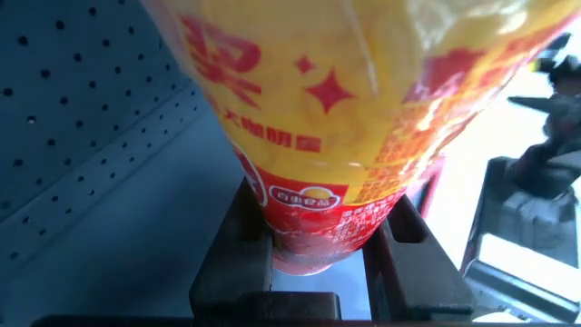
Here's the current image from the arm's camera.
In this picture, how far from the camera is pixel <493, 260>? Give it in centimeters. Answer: 40.7 cm
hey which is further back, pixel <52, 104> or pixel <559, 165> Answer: Pixel <559, 165>
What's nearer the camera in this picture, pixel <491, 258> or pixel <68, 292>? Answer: Pixel <68, 292>
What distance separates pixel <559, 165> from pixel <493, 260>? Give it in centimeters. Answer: 16.4 cm
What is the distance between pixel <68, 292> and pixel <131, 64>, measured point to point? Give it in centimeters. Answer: 20.3 cm
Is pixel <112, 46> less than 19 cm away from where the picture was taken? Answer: No
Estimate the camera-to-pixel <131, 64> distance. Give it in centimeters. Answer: 26.6 cm
